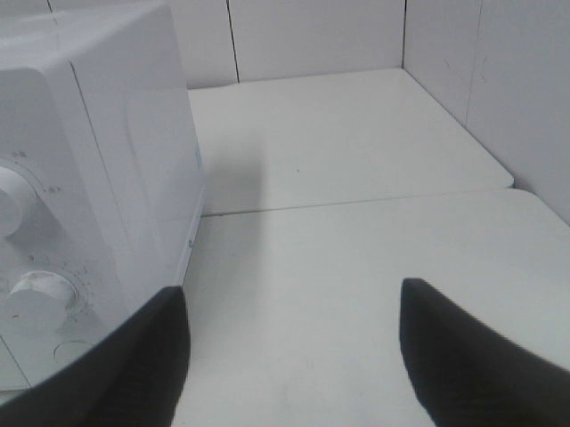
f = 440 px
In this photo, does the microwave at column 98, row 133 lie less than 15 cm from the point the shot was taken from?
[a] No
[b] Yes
[a] No
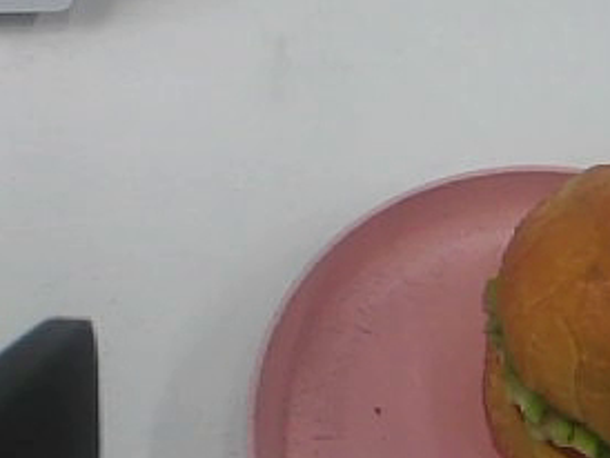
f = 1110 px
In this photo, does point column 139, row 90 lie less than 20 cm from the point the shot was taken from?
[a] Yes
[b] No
[b] No
